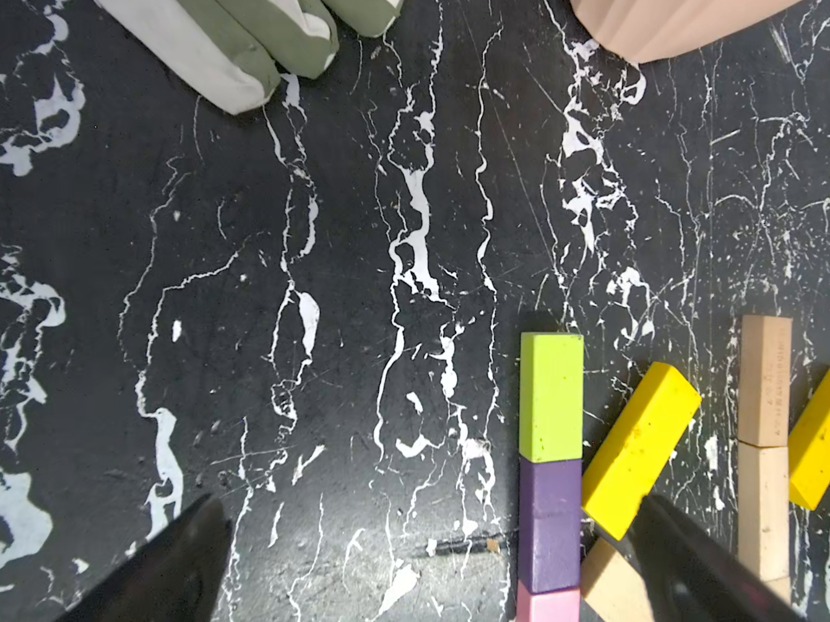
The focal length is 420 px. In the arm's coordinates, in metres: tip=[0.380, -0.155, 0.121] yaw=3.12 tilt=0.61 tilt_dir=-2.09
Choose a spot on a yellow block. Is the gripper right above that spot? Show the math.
Yellow block: pixel (634, 453)
Where the gripper would land: (366, 409)
Gap right in the picture ≈ 0.143 m
Gap up in the picture ≈ -0.029 m
Picture right, in the arm's axes = (cos(yaw), sin(yaw)) = (cos(3.12), sin(3.12)) = (-1.000, 0.022)
Picture up, in the arm's axes = (-sin(yaw), cos(yaw)) = (-0.022, -1.000)
Move = gap right × picture right + gap up × picture up = 0.143 × (-1.000, 0.022) + (-0.029) × (-0.022, -1.000) = (-0.142, 0.032) m
New position = tip + move = (0.380, -0.155) + (-0.142, 0.032) = (0.238, -0.123) m
Length of the move = √((-0.142)² + 0.032²) = 0.146 m
Lined up (within 0.02 m)? 0.146 ≥ 0.02, so no
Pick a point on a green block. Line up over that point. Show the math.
Green block: pixel (551, 352)
Where the gripper would land: (366, 409)
Gap right in the picture ≈ 0.092 m
Gap up in the picture ≈ 0.024 m
Picture right, in the arm's axes = (cos(yaw), sin(yaw)) = (cos(3.12), sin(3.12)) = (-1.000, 0.022)
Picture up, in the arm's axes = (-sin(yaw), cos(yaw)) = (-0.022, -1.000)
Move = gap right × picture right + gap up × picture up = 0.092 × (-1.000, 0.022) + 0.024 × (-0.022, -1.000) = (-0.093, -0.022) m
New position = tip + move = (0.380, -0.155) + (-0.093, -0.022) = (0.287, -0.177) m
Length of the move = √((-0.093)² + (-0.022)²) = 0.096 m
Lined up to begin with (within 0.02 m)? 0.096 ≥ 0.02, so no
